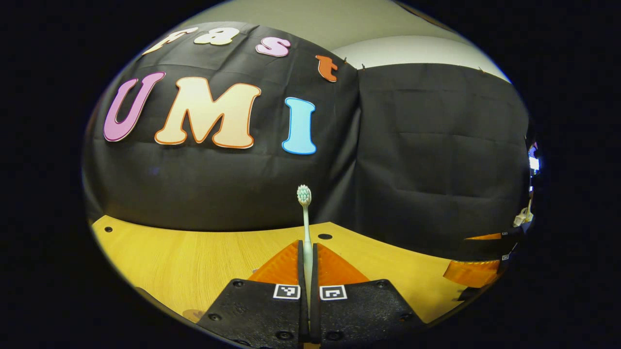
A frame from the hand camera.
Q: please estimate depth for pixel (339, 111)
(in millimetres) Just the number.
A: 728
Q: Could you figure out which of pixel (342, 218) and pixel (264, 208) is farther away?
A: pixel (342, 218)
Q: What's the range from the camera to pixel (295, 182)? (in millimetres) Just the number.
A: 618
